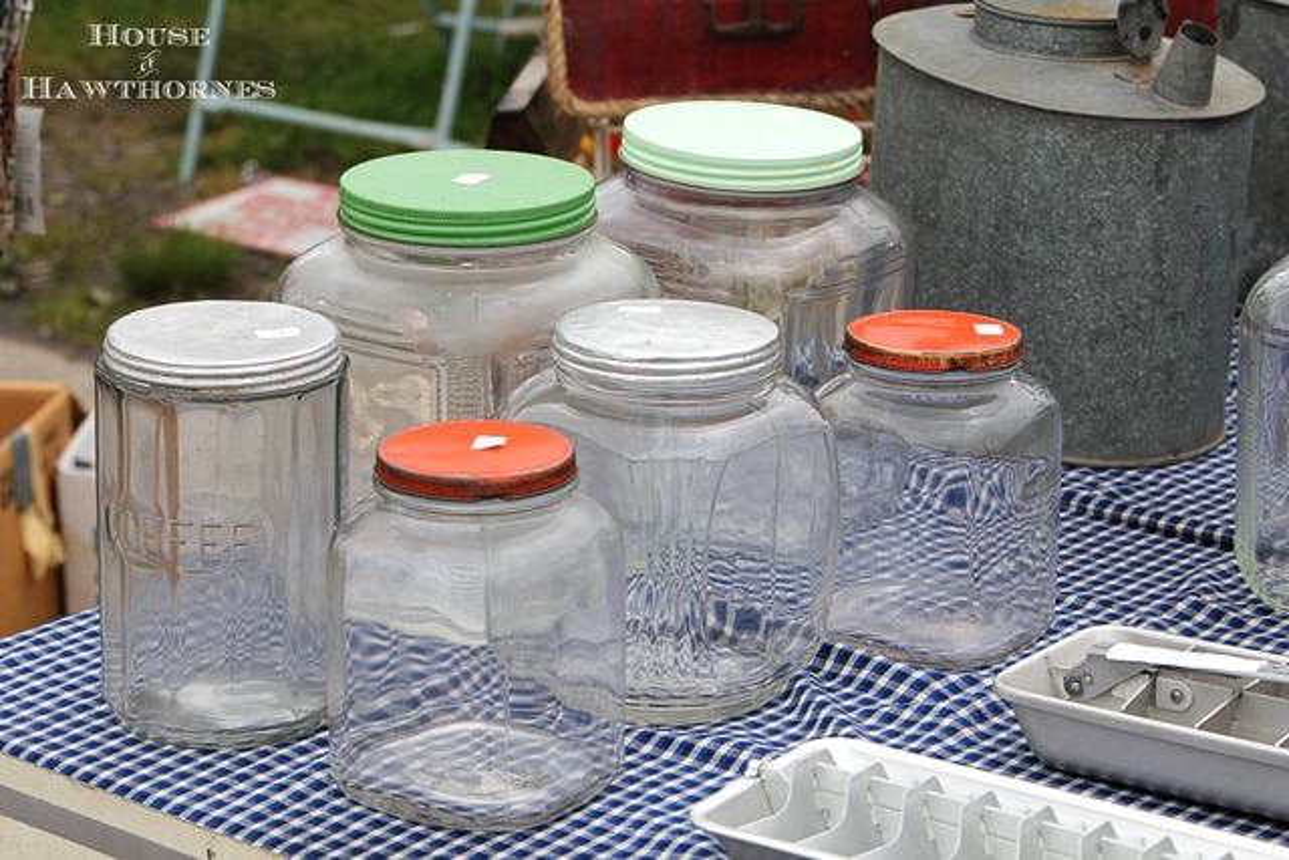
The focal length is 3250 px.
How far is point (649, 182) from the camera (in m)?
1.614
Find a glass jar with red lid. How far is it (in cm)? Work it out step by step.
Location: (478, 631)
Endpoints: (474, 828), (478, 421)
Apparent size = √((478 - 474)² + (828 - 421)²) = 407 px
True size ≈ 17.1 cm
Distance from the camera = focal length × true size / apparent size = 3250 × 17.1 / 407 = 136.5 cm
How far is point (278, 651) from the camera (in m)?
1.428
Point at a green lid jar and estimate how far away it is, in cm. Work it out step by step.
Location: (454, 282)
Endpoints: (349, 355), (591, 182)
Apparent size = √((591 - 349)² + (355 - 182)²) = 297 px
True size ≈ 13.8 cm
Distance from the camera = focal length × true size / apparent size = 3250 × 13.8 / 297 = 151.0 cm
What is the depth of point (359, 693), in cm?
137.7
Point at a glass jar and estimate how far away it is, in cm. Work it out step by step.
Location: (216, 520)
Endpoints: (212, 746), (220, 303)
Apparent size = √((220 - 212)² + (746 - 303)²) = 443 px
True size ≈ 19.2 cm
Distance from the camera = focal length × true size / apparent size = 3250 × 19.2 / 443 = 140.9 cm
